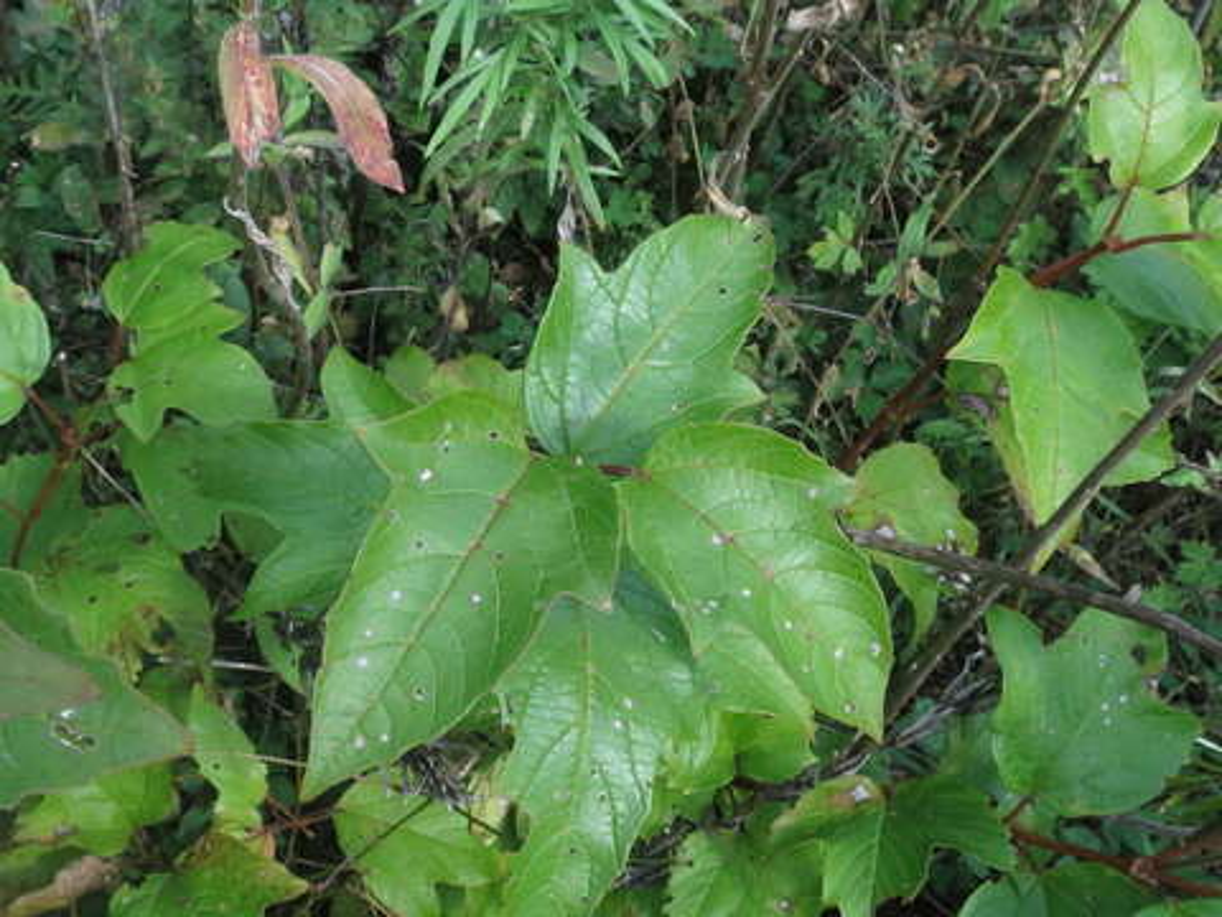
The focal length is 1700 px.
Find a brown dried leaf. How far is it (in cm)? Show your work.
Location: (248, 92)
Endpoints: (240, 24), (255, 164)
Size in pixels = sqrt((255 - 240)^2 + (164 - 24)^2) = 141 px
True size ≈ 3.8 cm
Depth = focal length * true size / size in pixels = 1700 * 3.8 / 141 = 45.8 cm
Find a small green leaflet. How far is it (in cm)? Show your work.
Location: (451, 582)
Endpoints: (319, 790), (528, 454)
Size in pixels = sqrt((528 - 319)^2 + (790 - 454)^2) = 396 px
True size ≈ 10.4 cm
Depth = focal length * true size / size in pixels = 1700 * 10.4 / 396 = 44.6 cm
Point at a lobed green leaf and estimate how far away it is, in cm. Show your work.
Location: (762, 571)
Endpoints: (673, 431), (871, 734)
Size in pixels = sqrt((871 - 673)^2 + (734 - 431)^2) = 362 px
True size ≈ 10.1 cm
Depth = focal length * true size / size in pixels = 1700 * 10.1 / 362 = 47.4 cm
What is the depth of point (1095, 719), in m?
0.611
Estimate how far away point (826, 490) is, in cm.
47.4
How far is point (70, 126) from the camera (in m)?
0.681
